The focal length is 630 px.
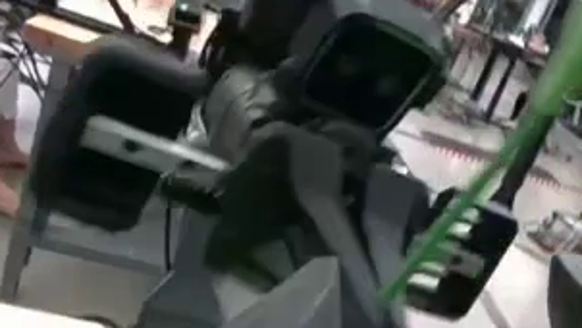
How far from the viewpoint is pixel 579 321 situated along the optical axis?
0.09 meters

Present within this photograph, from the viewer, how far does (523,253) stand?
358.2 centimetres

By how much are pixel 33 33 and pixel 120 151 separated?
1.56 meters

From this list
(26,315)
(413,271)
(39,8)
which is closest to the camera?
(413,271)

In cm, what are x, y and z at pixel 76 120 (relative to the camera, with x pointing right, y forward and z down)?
(-6.7, 21.0, -1.4)

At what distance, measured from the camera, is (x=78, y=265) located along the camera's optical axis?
210.1 centimetres

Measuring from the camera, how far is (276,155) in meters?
0.22

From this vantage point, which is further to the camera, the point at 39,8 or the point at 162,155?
the point at 39,8

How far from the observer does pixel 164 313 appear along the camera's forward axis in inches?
20.56

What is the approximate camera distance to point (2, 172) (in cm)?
234.5

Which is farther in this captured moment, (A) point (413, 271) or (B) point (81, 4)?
(B) point (81, 4)

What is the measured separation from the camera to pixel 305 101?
0.835ft

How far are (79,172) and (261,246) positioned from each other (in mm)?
65

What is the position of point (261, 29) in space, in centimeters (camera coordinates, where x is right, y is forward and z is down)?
(-1.3, 29.9, -6.2)

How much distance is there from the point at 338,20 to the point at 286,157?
0.06 m

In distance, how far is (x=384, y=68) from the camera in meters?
0.25

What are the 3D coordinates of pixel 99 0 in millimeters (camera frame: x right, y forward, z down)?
(-568, 1990, -489)

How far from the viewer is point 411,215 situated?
0.758ft

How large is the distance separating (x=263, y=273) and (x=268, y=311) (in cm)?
13.9

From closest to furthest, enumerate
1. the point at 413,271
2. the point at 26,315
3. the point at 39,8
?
1. the point at 413,271
2. the point at 26,315
3. the point at 39,8

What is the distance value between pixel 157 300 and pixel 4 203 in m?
1.93

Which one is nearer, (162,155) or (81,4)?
(162,155)

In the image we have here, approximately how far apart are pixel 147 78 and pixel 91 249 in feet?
5.90
